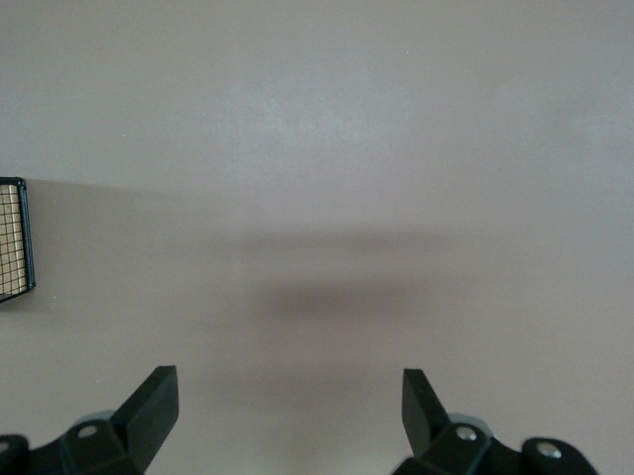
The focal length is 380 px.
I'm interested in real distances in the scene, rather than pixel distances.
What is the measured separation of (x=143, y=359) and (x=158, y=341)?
37 millimetres

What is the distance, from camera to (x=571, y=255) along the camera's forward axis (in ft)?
1.77

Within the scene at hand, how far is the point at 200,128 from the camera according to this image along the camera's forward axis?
0.51m

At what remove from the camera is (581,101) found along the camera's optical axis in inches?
19.93

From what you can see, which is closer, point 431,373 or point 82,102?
point 82,102

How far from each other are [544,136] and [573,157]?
0.05 meters

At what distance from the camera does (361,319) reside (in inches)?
21.79

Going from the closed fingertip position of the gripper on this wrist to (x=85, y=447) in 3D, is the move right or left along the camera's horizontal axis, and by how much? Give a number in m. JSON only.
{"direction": "left", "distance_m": 0.051}

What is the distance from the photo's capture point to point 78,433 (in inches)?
4.30

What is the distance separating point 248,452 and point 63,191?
468 millimetres

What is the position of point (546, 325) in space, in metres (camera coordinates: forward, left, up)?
(0.558, -0.333, -0.126)

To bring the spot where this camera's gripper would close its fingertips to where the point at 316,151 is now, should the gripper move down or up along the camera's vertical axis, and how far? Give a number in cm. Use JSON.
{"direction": "up", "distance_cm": 17.7}

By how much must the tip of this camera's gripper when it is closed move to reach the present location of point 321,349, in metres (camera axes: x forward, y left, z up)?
(0.397, -0.014, -0.103)

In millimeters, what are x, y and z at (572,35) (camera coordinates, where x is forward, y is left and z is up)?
(493, -328, 265)

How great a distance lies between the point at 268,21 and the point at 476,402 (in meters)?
0.61

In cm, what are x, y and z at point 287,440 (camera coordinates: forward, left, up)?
(58.5, 4.9, -31.0)

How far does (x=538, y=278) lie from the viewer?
21.51 inches

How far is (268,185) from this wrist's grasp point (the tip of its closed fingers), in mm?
386

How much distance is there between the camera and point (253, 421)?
1.899ft

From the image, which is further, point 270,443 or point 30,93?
point 270,443

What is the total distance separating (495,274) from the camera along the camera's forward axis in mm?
545

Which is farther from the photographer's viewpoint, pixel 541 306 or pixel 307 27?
pixel 541 306

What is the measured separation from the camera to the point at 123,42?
19.27 inches

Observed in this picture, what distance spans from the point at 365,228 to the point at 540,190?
0.25 metres

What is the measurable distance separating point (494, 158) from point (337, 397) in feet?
1.34
